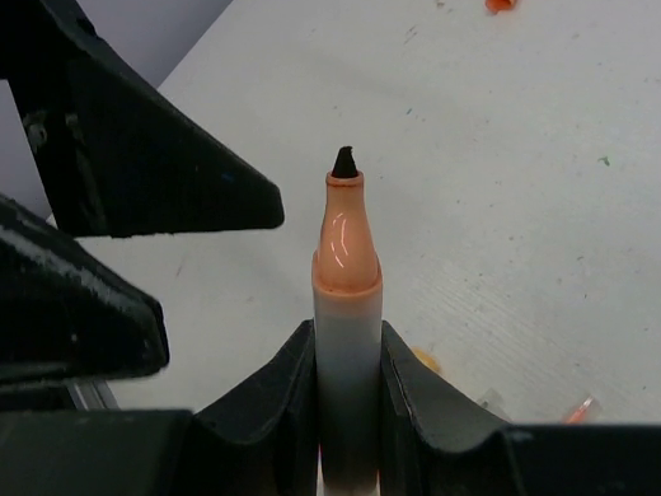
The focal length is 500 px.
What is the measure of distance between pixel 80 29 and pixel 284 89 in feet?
1.23

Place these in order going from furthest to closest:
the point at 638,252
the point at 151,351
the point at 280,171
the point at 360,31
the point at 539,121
the point at 360,31 → the point at 280,171 → the point at 539,121 → the point at 638,252 → the point at 151,351

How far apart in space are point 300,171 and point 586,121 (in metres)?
0.23

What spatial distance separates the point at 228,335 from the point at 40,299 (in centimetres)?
33.9

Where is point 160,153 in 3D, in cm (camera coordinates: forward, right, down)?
(14.6, -4.9, -2.7)

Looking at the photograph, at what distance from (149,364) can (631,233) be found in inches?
11.52

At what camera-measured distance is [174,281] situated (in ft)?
1.52

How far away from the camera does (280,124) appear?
0.48 m

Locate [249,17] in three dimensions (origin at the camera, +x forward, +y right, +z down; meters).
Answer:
(0.599, -0.096, -0.275)

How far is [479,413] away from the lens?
7.9 centimetres

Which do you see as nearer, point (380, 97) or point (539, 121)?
point (539, 121)

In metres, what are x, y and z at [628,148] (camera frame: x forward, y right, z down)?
(0.307, 0.189, -0.063)

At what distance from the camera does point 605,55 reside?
344 mm

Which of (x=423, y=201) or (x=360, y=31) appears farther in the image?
(x=360, y=31)

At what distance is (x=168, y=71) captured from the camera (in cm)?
68.1

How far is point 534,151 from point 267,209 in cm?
25.5

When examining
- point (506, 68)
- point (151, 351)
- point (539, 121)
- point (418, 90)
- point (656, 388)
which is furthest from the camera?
point (418, 90)

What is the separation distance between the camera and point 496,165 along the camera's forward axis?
1.146 feet

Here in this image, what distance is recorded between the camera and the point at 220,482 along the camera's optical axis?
0.145ft

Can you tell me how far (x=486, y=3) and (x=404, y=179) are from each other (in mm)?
172

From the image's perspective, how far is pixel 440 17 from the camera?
0.44 meters

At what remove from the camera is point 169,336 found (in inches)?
17.19
